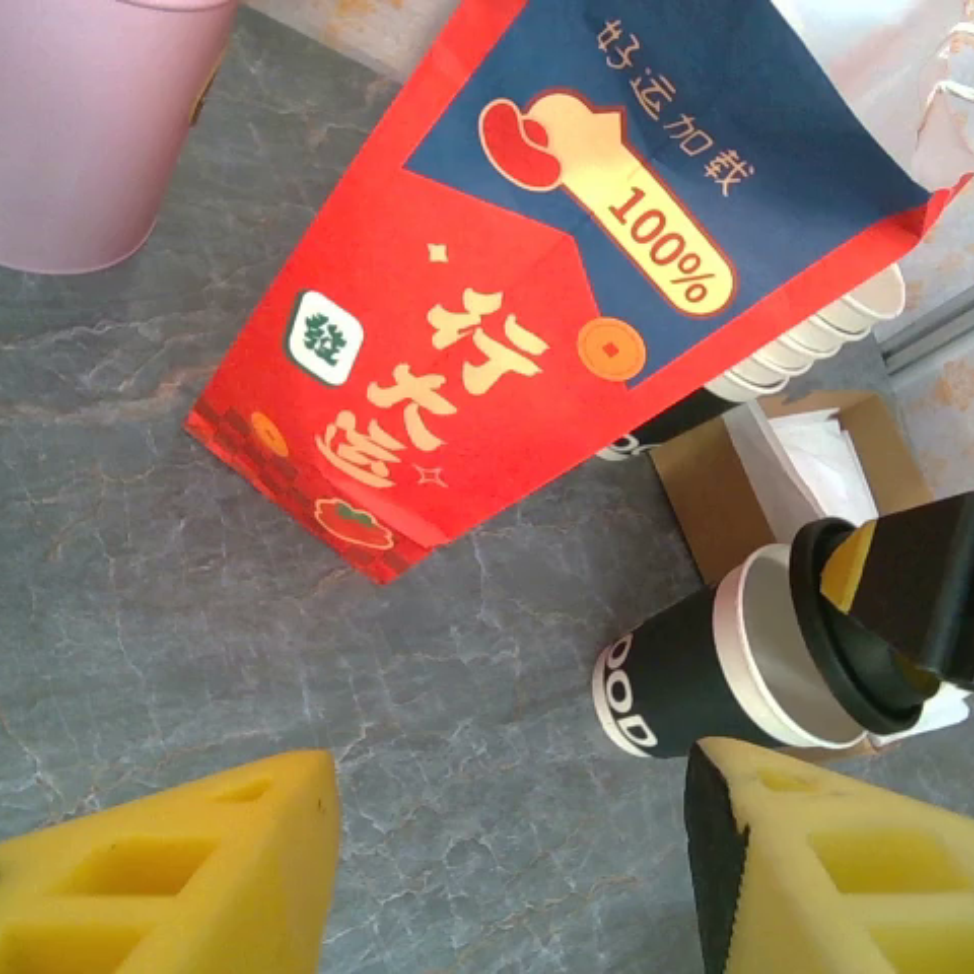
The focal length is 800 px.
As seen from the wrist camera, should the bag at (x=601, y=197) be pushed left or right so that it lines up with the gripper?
left
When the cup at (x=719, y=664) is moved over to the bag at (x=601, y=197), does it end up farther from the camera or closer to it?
closer
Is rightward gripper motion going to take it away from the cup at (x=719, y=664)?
No
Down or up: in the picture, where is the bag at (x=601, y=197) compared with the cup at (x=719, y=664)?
up
